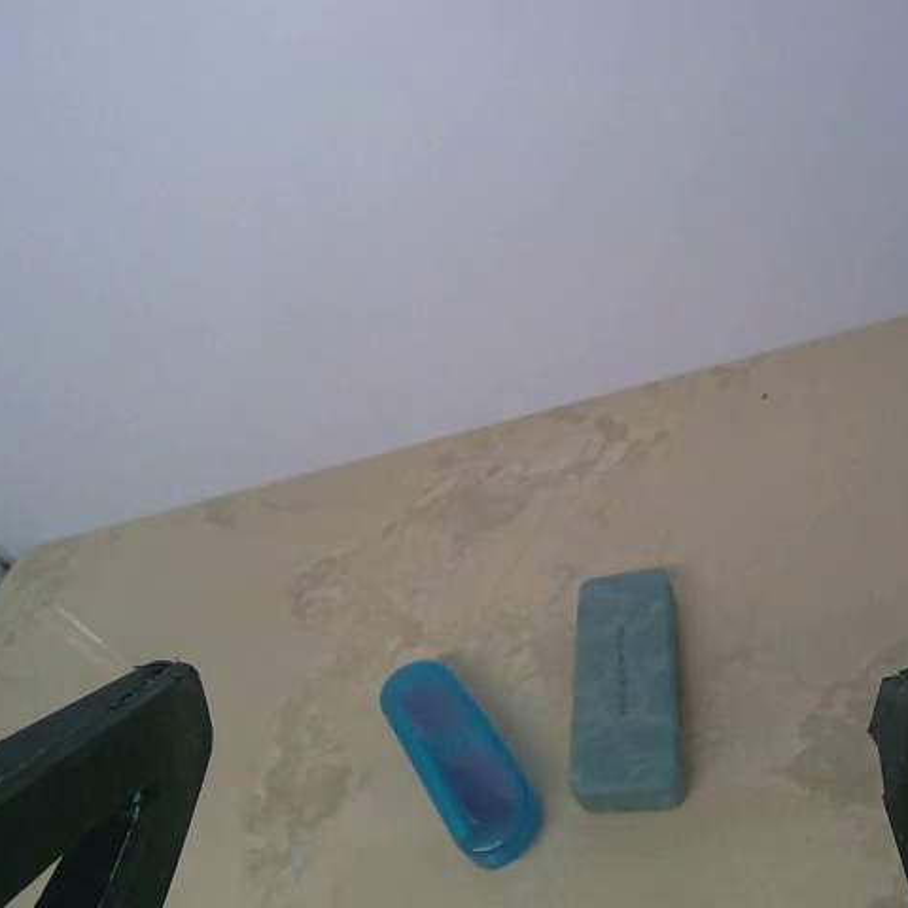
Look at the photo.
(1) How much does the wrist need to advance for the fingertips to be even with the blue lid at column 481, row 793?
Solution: 0.242 m
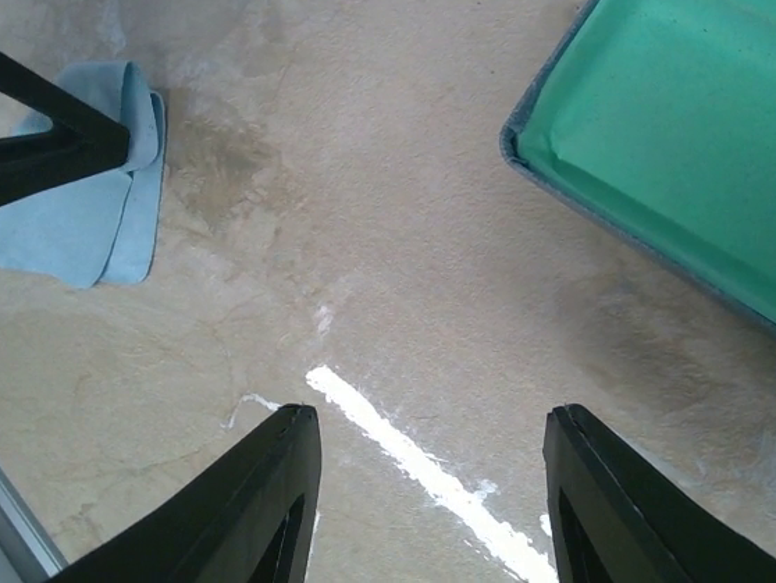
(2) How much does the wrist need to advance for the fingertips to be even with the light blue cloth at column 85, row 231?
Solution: 0.129 m
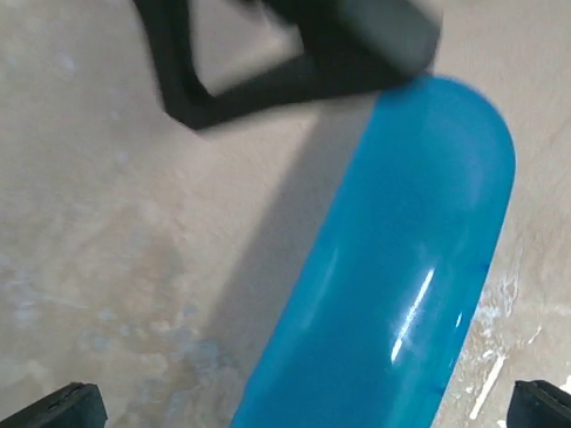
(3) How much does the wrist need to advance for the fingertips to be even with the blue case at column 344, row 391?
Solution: 0.043 m
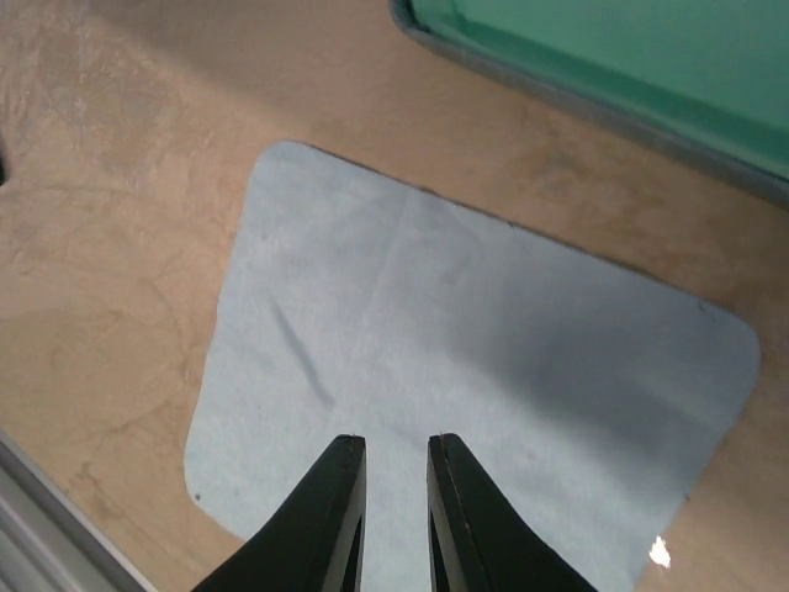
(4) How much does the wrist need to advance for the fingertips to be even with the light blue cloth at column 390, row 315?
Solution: 0.048 m
